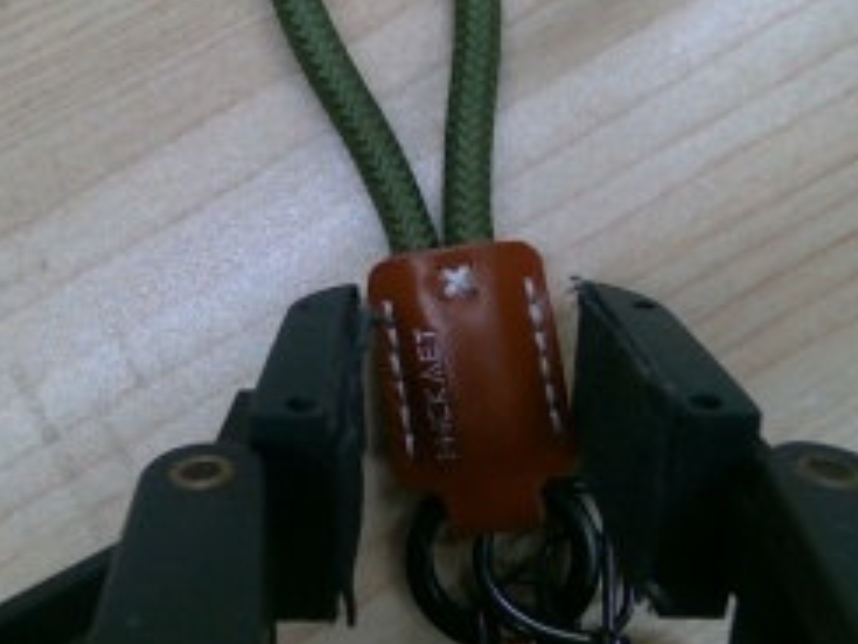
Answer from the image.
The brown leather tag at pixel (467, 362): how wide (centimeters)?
2.1 cm

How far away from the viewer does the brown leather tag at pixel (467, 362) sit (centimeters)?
8.8 cm

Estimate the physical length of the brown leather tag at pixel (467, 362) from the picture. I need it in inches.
1.4 in

